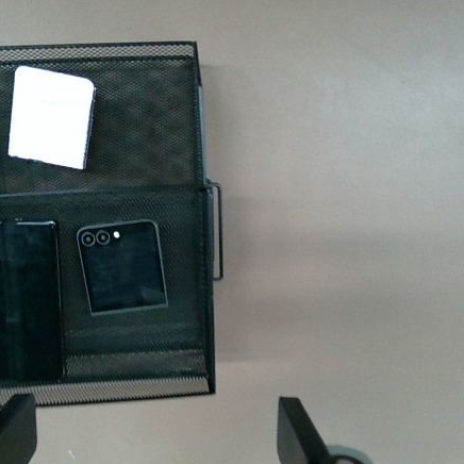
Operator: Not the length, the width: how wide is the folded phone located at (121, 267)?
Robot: Approximately 9.4 cm
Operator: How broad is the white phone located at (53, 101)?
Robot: Approximately 8.5 cm
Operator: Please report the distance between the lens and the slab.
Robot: Approximately 44.0 cm
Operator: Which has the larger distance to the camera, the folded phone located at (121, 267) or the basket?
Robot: The folded phone
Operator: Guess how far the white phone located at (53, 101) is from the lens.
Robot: Approximately 43.6 cm
